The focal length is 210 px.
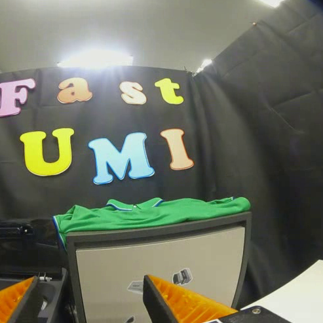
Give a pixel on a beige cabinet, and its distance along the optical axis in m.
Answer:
[158, 260], 0.375 m

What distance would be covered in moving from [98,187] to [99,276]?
83.9cm

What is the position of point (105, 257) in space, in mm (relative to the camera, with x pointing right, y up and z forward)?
(-96, -202, 349)

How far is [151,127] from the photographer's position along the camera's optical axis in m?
1.324

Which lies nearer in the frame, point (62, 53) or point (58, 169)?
point (58, 169)

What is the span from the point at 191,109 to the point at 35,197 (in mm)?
1190

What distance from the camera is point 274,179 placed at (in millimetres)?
994

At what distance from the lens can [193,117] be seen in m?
1.431

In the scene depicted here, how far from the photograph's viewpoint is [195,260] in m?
0.391

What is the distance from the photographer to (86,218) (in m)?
0.406

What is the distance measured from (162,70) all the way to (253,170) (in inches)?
42.28

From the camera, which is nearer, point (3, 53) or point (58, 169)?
point (58, 169)

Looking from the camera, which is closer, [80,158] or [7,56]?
[80,158]

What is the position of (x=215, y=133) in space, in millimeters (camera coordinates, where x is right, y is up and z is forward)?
(356, 205, 1346)

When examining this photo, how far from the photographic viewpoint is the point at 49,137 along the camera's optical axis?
1134mm

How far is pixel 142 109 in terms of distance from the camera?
4.464 ft

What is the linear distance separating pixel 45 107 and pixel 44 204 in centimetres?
69.9

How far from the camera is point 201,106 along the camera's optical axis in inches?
57.61
